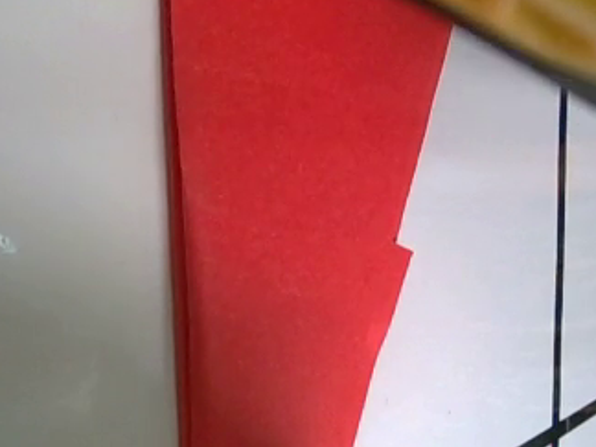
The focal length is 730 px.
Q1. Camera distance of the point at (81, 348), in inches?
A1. Depth: 2.8 inches.

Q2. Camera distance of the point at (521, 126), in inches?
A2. Depth: 5.5 inches.

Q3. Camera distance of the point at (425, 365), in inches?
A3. Depth: 4.7 inches.

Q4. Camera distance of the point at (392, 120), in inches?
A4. Depth: 4.3 inches.

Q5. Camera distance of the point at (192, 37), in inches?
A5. Depth: 3.2 inches.

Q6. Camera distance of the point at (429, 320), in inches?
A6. Depth: 4.7 inches.

